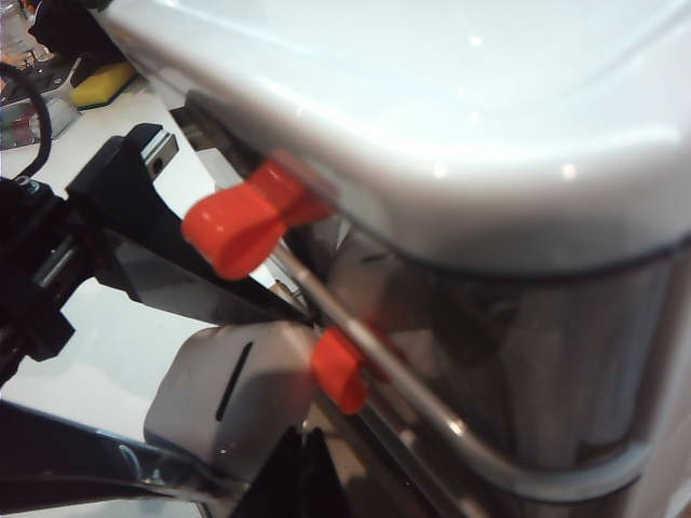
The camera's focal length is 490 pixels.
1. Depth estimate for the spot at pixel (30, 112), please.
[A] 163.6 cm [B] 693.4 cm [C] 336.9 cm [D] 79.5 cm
[D]
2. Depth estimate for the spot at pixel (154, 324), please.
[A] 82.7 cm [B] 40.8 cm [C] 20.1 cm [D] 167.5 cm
[B]
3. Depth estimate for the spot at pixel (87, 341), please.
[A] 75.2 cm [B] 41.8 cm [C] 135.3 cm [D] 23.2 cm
[B]
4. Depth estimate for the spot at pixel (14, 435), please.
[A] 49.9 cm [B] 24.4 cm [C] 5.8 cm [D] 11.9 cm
[D]
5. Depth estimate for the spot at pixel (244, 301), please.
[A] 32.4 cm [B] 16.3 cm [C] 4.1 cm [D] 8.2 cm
[B]
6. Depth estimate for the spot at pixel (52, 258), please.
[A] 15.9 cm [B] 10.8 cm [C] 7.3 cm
[A]
